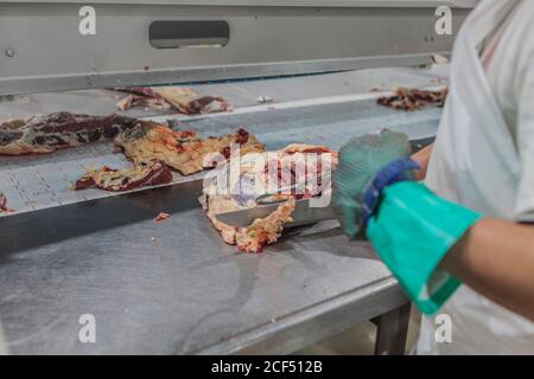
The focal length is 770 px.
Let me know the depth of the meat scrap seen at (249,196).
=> Approx. 117.3 cm
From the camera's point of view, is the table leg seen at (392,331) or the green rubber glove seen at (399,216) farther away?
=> The table leg
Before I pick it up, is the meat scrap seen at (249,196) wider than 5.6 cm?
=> Yes
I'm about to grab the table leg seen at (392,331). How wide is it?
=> Approx. 5.2 cm
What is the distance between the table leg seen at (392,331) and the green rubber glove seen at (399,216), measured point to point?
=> Approx. 50.9 cm
